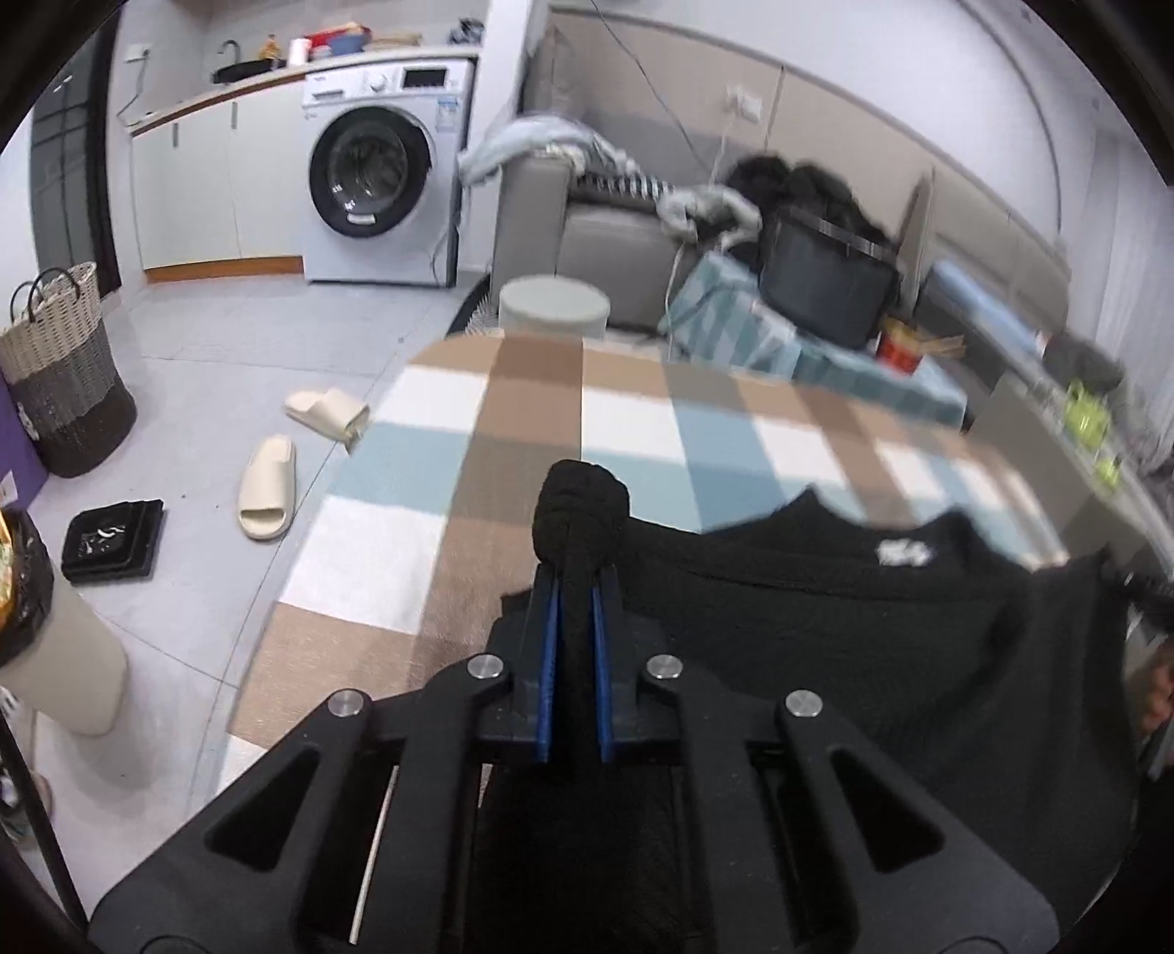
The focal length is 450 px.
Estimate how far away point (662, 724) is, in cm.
6.6
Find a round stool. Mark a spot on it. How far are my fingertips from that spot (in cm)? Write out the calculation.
Where the fingertips would meet: at (574, 581), depth ≈ 13.1 cm
Round stool: at (555, 305), depth ≈ 112.9 cm
Ahead = object depth - fingertip depth = 112.9 - 13.1 = 99.8 cm
Right of the fingertips ≈ -5.2 cm
Down from the fingertips ≈ -44.6 cm
Distance = √(ahead² + right² + down²) = √(99.8² + (-5.2)² + (-44.6)²) = 109.4 cm
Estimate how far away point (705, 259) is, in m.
1.137
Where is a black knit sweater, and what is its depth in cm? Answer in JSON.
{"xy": [844, 639], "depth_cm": 18.5}
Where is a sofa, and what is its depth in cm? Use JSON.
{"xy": [610, 243], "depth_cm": 123.2}
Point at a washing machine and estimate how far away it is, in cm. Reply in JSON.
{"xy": [375, 191], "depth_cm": 128.1}
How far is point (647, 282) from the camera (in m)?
1.302
